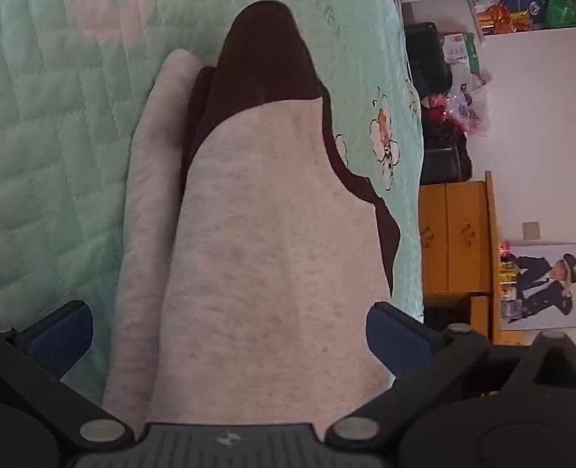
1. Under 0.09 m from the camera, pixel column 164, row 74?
nope
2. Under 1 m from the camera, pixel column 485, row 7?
nope
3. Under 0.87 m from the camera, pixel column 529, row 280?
nope
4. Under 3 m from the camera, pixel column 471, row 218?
yep
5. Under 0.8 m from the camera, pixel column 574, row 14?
nope
